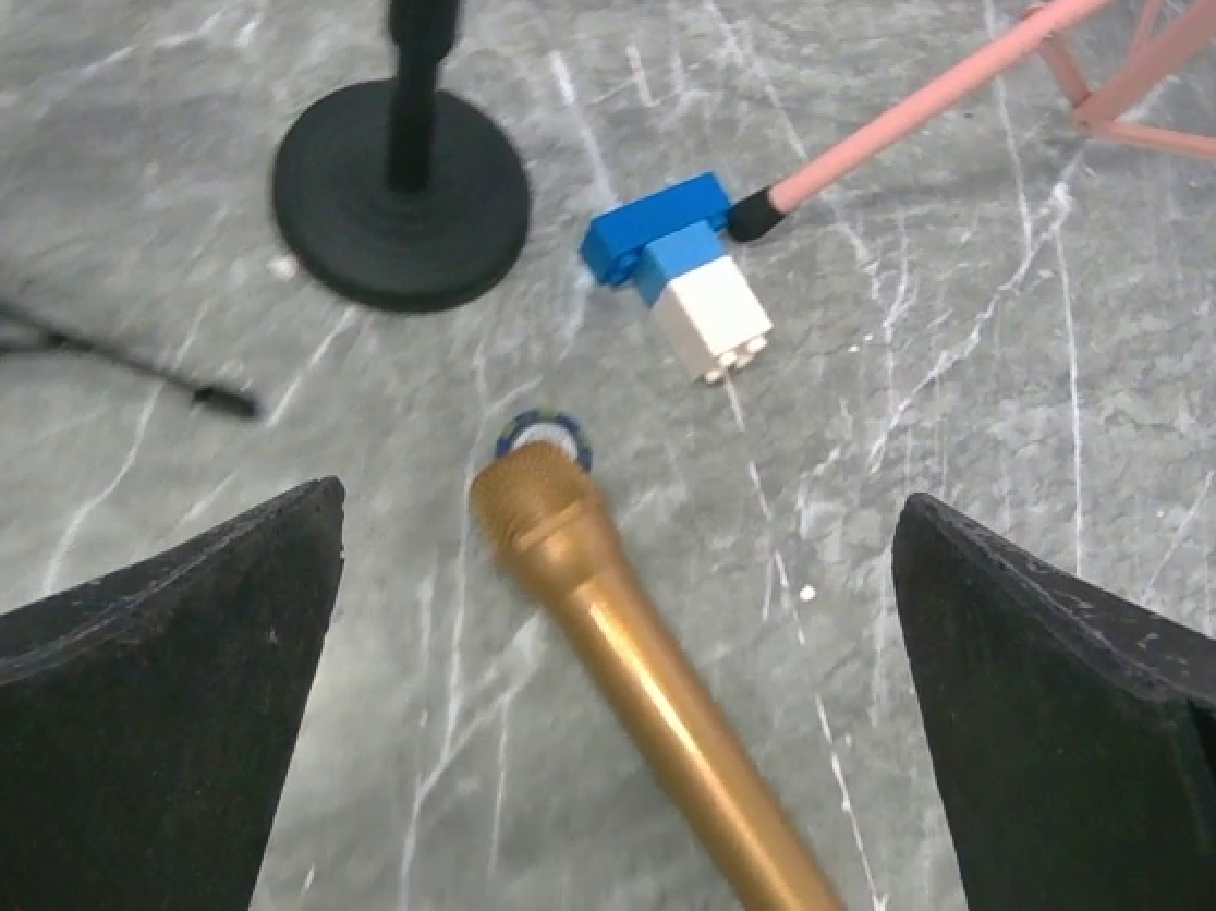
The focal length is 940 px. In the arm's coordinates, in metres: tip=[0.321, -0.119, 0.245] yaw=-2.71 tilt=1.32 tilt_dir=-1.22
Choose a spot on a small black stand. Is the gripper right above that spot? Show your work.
Small black stand: at (397, 164)
Spot straight below the gripper: (464, 679)
Error right in the picture ≈ -0.049 m
Error up in the picture ≈ 0.193 m
Picture right, in the arm's axes = (cos(yaw), sin(yaw)) = (cos(-2.71), sin(-2.71)) = (-0.908, -0.418)
Picture up, in the arm's axes = (-sin(yaw), cos(yaw)) = (0.418, -0.908)
Move = error right * picture right + error up * picture up = -0.049 * (-0.908, -0.418) + 0.193 * (0.418, -0.908) = (0.125, -0.155) m
Target = tip + move = (0.321, -0.119) + (0.125, -0.155) = (0.446, -0.274) m
Length of the move = sqrt(0.125^2 + (-0.155)^2) = 0.199 m
Lined up (within 0.02 m)? 0.199 >= 0.02, so no
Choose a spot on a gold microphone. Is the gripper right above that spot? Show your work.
Gold microphone: at (539, 506)
Spot straight below the gripper: (464, 679)
Error right in the picture ≈ 0.017 m
Error up in the picture ≈ 0.056 m
Picture right, in the arm's axes = (cos(yaw), sin(yaw)) = (cos(-2.71), sin(-2.71)) = (-0.908, -0.418)
Picture up, in the arm's axes = (-sin(yaw), cos(yaw)) = (0.418, -0.908)
Move = error right * picture right + error up * picture up = 0.017 * (-0.908, -0.418) + 0.056 * (0.418, -0.908) = (0.008, -0.058) m
Target = tip + move = (0.321, -0.119) + (0.008, -0.058) = (0.329, -0.177) m
Length of the move = sqrt(0.008^2 + (-0.058)^2) = 0.059 m
Lined up (within 0.02 m)? 0.059 >= 0.02, so no
